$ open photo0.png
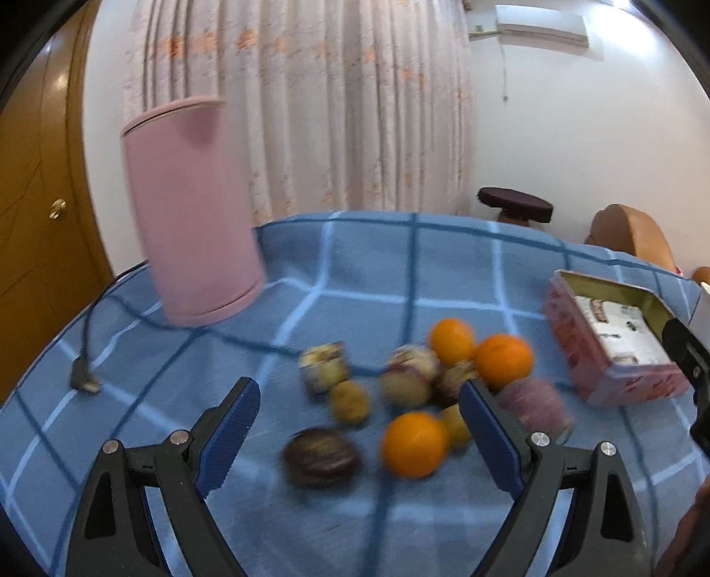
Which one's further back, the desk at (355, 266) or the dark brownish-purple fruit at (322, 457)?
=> the desk
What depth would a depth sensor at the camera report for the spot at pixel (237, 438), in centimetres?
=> 8.5 cm
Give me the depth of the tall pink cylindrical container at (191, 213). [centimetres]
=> 20.5 cm
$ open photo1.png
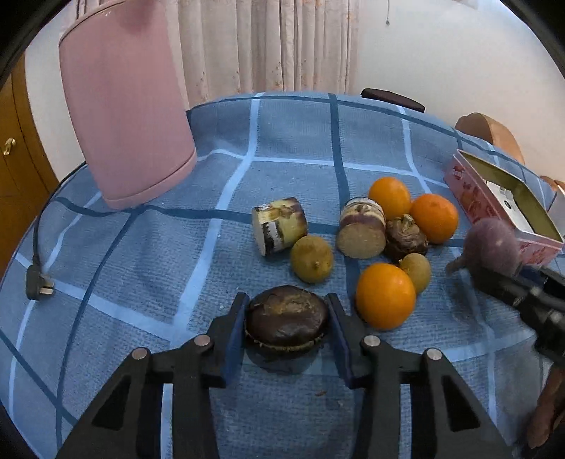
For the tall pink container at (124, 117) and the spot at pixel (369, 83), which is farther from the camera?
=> the spot at pixel (369, 83)
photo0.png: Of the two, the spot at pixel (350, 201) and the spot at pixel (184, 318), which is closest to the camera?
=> the spot at pixel (184, 318)
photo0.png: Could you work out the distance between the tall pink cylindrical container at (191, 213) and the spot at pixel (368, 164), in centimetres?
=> 116.8 cm
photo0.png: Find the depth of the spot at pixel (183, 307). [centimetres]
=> 24.4 cm
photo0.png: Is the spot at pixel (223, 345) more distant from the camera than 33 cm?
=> nope
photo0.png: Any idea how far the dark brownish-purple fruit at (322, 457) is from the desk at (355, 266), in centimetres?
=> 22.6 cm
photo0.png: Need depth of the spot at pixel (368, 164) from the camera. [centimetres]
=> 119.0 cm
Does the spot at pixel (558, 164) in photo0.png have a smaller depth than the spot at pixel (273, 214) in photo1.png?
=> nope
